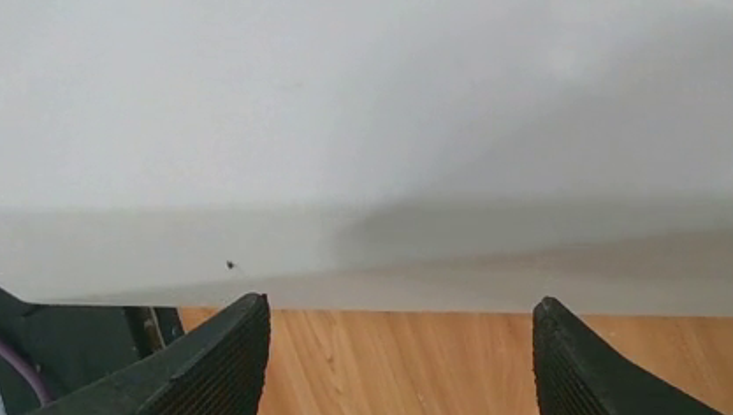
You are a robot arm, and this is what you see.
please estimate depth for the surface at (672, 50)
I need it in m. No need to be exact.
0.12
If I'm looking through this camera, how far away is the surface at (635, 201), in m? No need to be exact.
0.13
How far from the camera would you say the surface at (64, 97) is, in m? No need to be exact.
0.21
Estimate the distance between the camera and the surface at (412, 342). I need it in m. No need to be exact.
0.33
I'd like the distance from the camera to the surface at (261, 2). I need it in m. No need to be exact.
0.17
how far away is the surface at (635, 201) from the surface at (672, 50)
I need it in m. No need to be exact.
0.03
